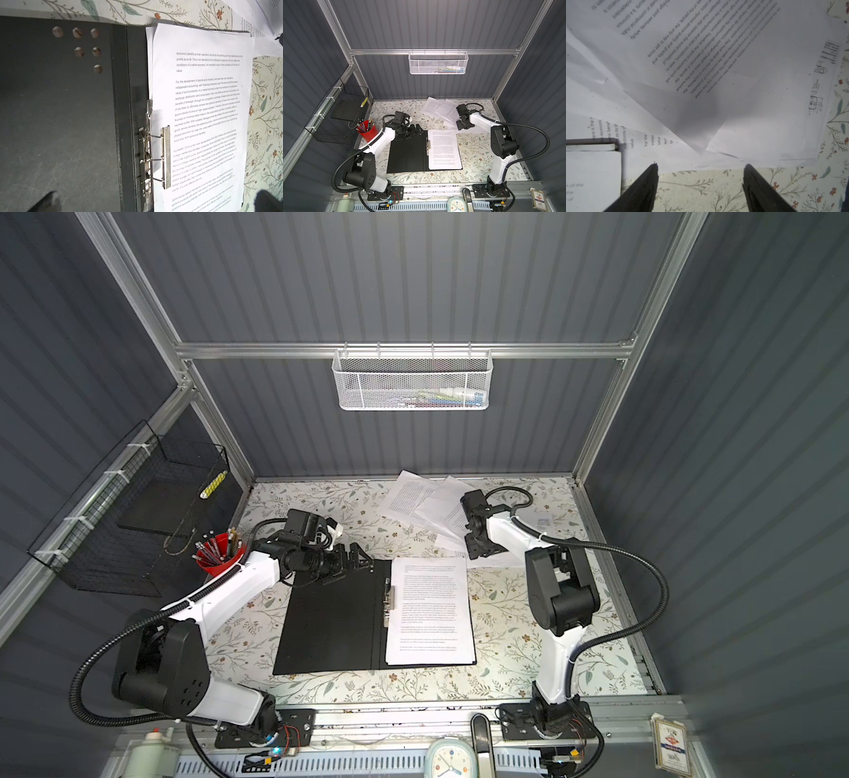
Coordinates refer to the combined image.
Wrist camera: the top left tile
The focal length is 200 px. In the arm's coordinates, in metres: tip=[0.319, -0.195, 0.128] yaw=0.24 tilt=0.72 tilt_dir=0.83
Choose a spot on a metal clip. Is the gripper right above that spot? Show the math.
Metal clip: at (167, 157)
Spot straight below the gripper: (84, 140)
Gap right in the image ≈ 0.083 m
Gap up in the image ≈ -0.031 m
Image right, in the arm's axes = (cos(yaw), sin(yaw)) = (cos(0.24), sin(0.24)) = (0.971, 0.238)
Image up, in the arm's axes = (-sin(yaw), cos(yaw)) = (-0.238, 0.971)
Move = gap right × image right + gap up × image up = 0.083 × (0.971, 0.238) + (-0.031) × (-0.238, 0.971) = (0.088, -0.010) m
Target = tip + move = (0.319, -0.195) + (0.088, -0.010) = (0.407, -0.205) m
Length of the move = √(0.088² + (-0.010)²) = 0.089 m
Lined up (within 0.02 m)? 0.089 ≥ 0.02, so no
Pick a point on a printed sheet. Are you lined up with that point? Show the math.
Printed sheet: at (205, 126)
Spot straight below the gripper: (84, 140)
Gap right in the image ≈ 0.168 m
Gap up in the image ≈ -0.015 m (measured parallel to the ground, though from here the point appears above the landing spot)
Image right, in the arm's axes = (cos(yaw), sin(yaw)) = (cos(0.24), sin(0.24)) = (0.971, 0.238)
Image up, in the arm's axes = (-sin(yaw), cos(yaw)) = (-0.238, 0.971)
Move = gap right × image right + gap up × image up = 0.168 × (0.971, 0.238) + (-0.015) × (-0.238, 0.971) = (0.167, 0.025) m
Target = tip + move = (0.319, -0.195) + (0.167, 0.025) = (0.486, -0.170) m
Length of the move = √(0.167² + 0.025²) = 0.169 m
Lined up (within 0.02 m)? 0.169 ≥ 0.02, so no
